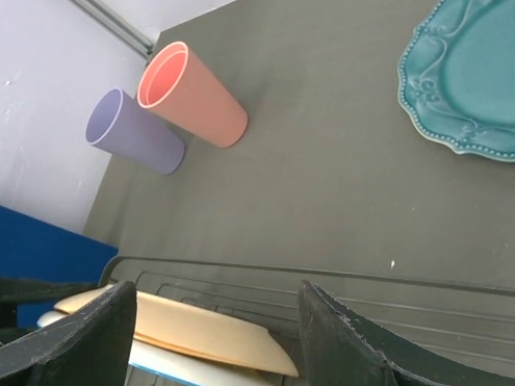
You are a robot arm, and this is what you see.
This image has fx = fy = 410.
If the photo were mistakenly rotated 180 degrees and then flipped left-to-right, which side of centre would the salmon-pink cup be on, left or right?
left

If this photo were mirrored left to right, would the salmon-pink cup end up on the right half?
yes

